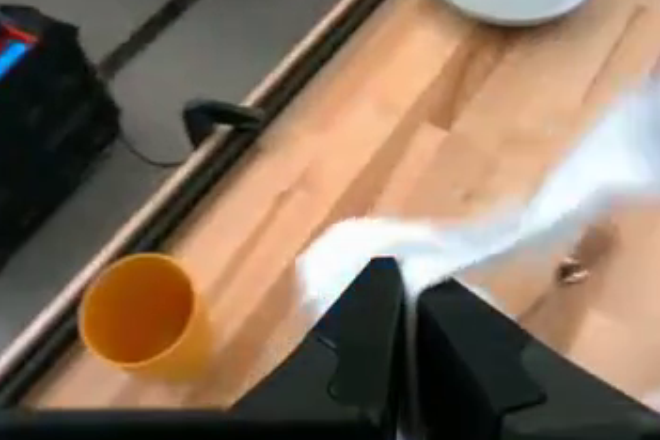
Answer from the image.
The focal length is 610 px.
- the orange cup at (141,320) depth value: 0.457 m.
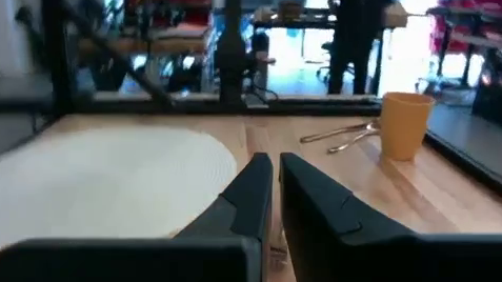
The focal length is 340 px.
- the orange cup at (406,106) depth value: 0.531 m.
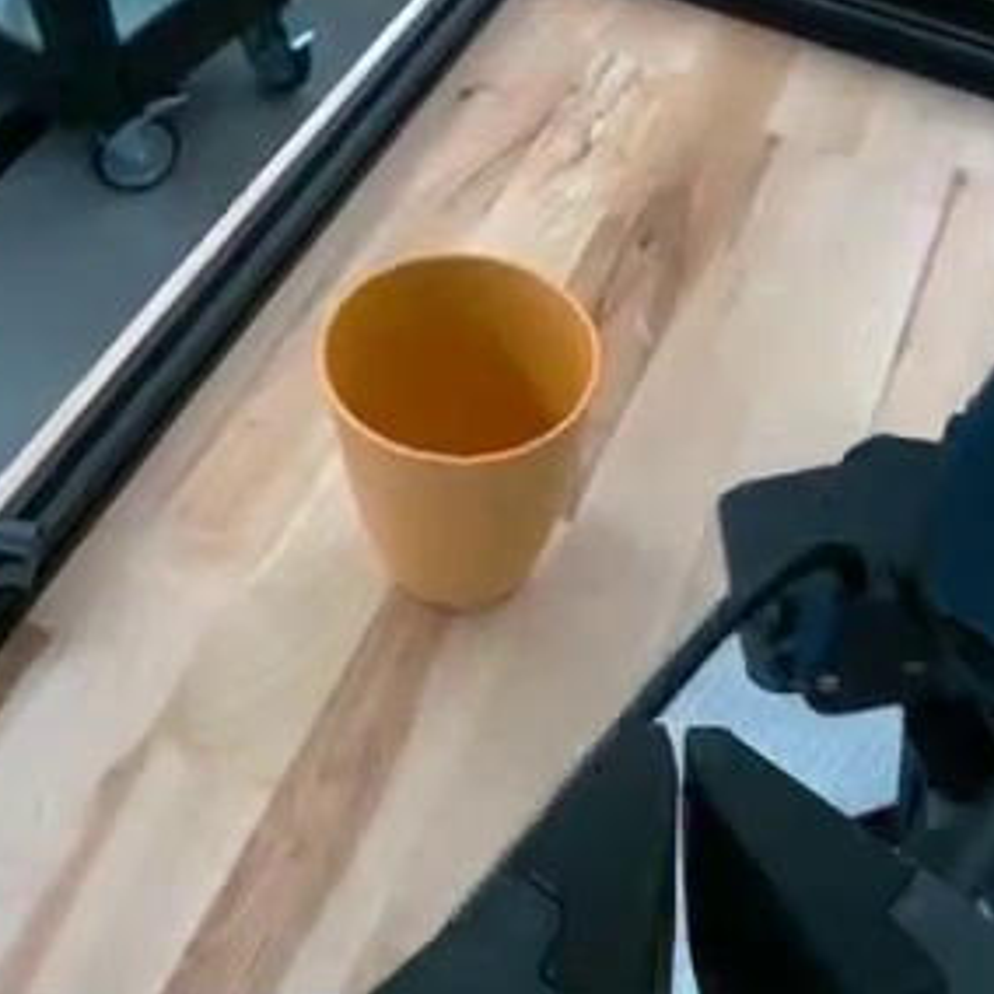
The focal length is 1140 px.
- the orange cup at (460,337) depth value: 0.350 m.
